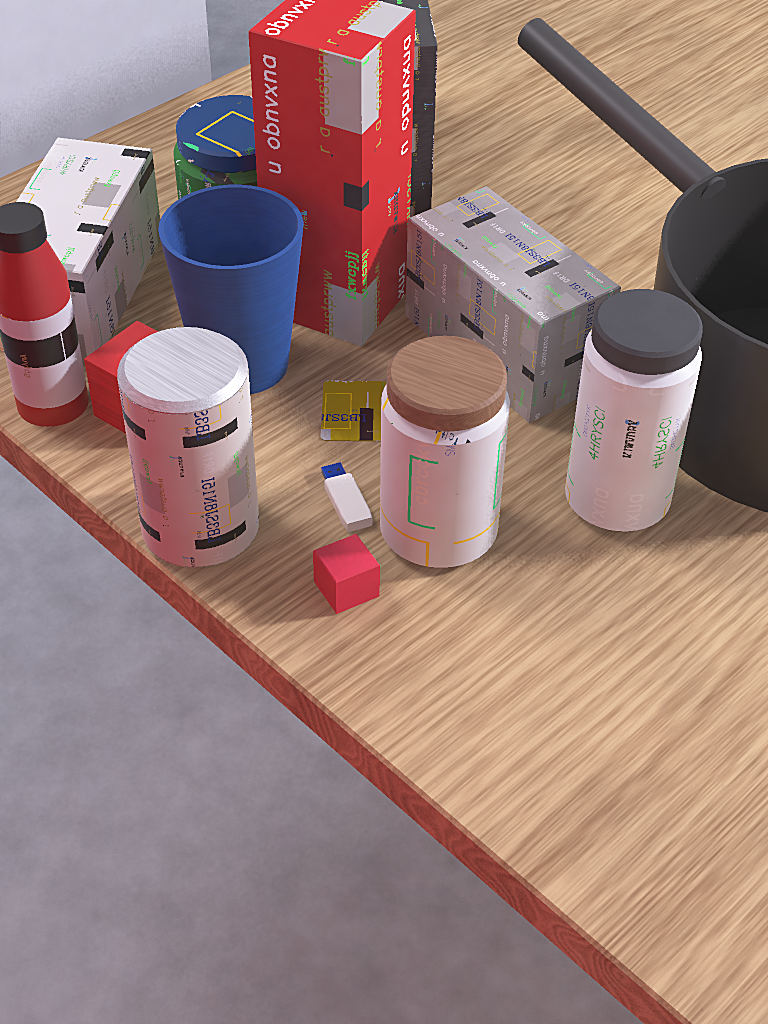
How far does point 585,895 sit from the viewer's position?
68.2 centimetres

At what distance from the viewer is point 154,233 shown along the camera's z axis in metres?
1.01

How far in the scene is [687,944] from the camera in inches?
26.20

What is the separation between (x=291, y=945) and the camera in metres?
1.53

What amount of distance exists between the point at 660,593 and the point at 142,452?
288mm

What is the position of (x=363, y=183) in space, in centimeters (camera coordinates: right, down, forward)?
(-1.2, -19.1, 86.6)

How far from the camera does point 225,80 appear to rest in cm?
117.9

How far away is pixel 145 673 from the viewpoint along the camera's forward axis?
177.2 centimetres

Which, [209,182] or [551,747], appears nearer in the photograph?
[551,747]

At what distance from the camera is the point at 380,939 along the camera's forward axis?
153.5 centimetres

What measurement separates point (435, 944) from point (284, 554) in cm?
82.9

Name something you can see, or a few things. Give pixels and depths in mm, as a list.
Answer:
- box (505, 294): 866 mm
- cup (240, 290): 848 mm

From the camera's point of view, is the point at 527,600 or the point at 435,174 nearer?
the point at 527,600

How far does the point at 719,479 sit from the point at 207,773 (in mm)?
960

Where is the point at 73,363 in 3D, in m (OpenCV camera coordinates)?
(-0.183, -0.088, 0.877)

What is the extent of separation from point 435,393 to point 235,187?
9.05 inches

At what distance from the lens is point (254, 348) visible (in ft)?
2.92
